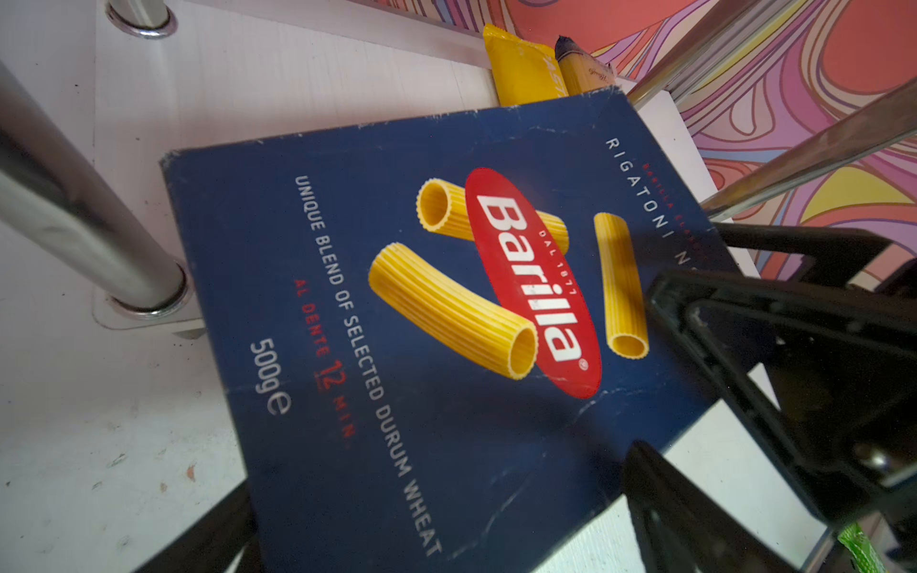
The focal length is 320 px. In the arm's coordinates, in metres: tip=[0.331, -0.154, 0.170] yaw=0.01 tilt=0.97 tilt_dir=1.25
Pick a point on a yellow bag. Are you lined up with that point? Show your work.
Yellow bag: at (527, 70)
Where the gripper would land, going straight down: (457, 463)
Gap right in the image ≈ 0.096 m
Gap up in the image ≈ 0.296 m
Image right, in the arm's axes = (cos(yaw), sin(yaw)) = (cos(0.01), sin(0.01)) = (1.000, 0.010)
Image up, in the arm's axes = (-sin(yaw), cos(yaw)) = (-0.010, 1.000)
Move = gap right × image right + gap up × image up = 0.096 × (1.000, 0.010) + 0.296 × (-0.010, 1.000) = (0.093, 0.297) m
Goal = tip + move = (0.331, -0.154) + (0.093, 0.297) = (0.424, 0.143) m
Distance to move = √(0.093² + 0.297²) = 0.311 m
Lined up (within 0.02 m)? 0.311 ≥ 0.02, so no
